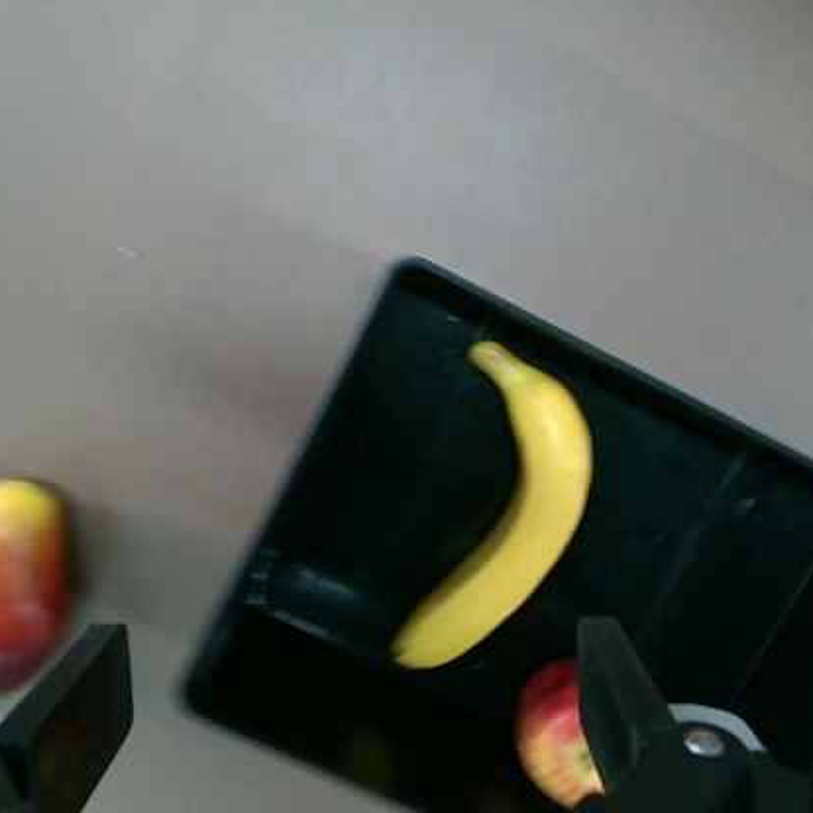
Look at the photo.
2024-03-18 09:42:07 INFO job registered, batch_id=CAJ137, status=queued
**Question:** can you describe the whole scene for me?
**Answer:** a black tray sits at an angle on a plain greyish-beige surface, with a yellow banana and a red and yellow apple inside it. another red and yellow fruit lies outside the tray at the left edge. dark gripper fingers poke in from the bottom corners.

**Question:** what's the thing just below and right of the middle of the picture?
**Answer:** a yellow banana

**Question:** How far ahead, along the approach direction, is the box @ [364, 462] from the gripper fingers?
**Answer:** ~27.9 cm

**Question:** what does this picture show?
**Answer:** it's a gripper's view of some fruit, part of it in a black tray and one piece on the surface beside it.

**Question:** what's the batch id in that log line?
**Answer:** CAJ137

